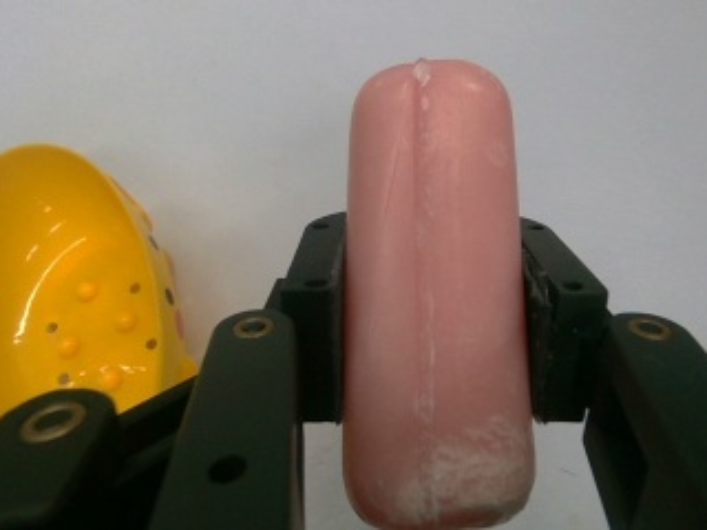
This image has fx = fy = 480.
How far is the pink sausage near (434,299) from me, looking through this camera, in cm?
7.7 centimeters
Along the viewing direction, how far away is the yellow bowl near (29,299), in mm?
184 millimeters
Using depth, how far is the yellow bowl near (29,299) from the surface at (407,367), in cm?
16.6 centimeters
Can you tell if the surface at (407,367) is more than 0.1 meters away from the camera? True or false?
false
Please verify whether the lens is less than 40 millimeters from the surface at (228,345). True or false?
false
